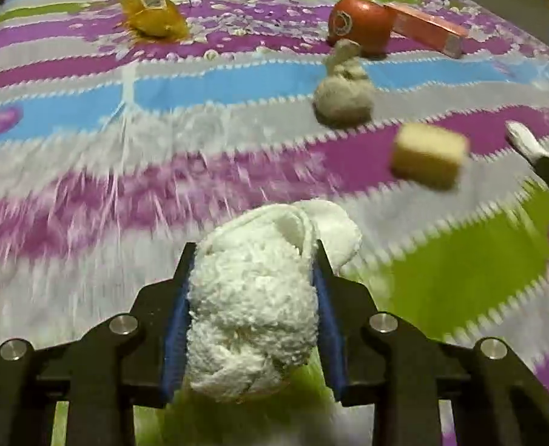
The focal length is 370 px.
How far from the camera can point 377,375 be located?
70 millimetres

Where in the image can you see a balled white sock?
[252,322]

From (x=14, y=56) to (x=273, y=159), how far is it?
314mm

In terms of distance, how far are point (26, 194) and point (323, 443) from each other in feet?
0.70

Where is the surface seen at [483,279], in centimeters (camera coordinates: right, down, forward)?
(12.3, 3.7, 19.4)

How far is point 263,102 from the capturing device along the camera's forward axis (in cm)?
29.1

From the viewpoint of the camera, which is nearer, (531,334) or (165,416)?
(165,416)

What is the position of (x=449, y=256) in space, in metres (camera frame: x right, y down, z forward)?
(0.103, 0.022, 0.204)

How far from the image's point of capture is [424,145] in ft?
0.76

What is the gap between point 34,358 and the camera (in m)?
0.07

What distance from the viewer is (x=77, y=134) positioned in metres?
0.24

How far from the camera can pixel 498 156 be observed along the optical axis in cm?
27.8

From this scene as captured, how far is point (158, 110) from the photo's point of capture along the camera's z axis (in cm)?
26.7

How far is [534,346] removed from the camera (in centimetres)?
16.7

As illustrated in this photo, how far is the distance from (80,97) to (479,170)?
33.1 centimetres

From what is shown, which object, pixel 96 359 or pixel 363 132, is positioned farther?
pixel 363 132

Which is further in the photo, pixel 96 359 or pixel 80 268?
pixel 80 268

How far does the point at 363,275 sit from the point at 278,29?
0.34 m
